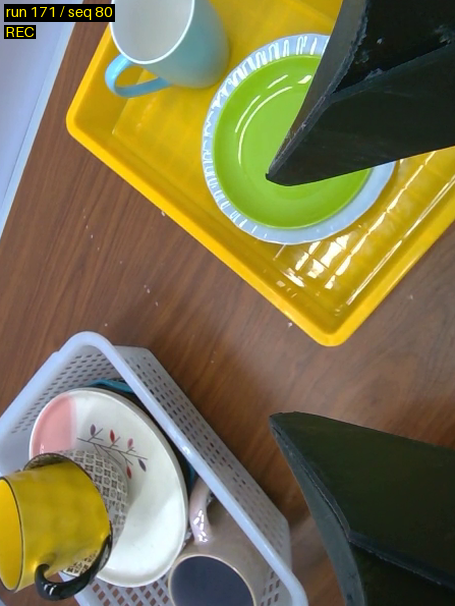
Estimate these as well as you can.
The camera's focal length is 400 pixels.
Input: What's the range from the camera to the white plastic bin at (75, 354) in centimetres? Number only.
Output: 42.2
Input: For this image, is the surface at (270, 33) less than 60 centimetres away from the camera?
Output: yes
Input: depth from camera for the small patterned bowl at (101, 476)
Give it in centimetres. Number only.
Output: 36.0
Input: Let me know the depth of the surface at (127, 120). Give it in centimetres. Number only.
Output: 46.1
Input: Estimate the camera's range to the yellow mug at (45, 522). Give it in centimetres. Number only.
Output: 31.5
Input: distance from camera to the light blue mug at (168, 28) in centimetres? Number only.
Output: 36.9
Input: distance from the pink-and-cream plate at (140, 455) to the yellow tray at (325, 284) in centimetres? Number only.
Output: 24.9
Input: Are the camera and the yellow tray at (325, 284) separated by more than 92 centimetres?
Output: no
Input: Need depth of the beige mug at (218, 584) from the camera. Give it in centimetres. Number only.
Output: 37.2
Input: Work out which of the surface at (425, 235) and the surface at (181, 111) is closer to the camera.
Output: surface at (425, 235)
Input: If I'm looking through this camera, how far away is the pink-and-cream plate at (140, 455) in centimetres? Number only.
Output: 39.5
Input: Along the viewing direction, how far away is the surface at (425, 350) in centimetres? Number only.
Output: 37.9
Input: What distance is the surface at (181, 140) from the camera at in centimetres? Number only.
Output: 44.0
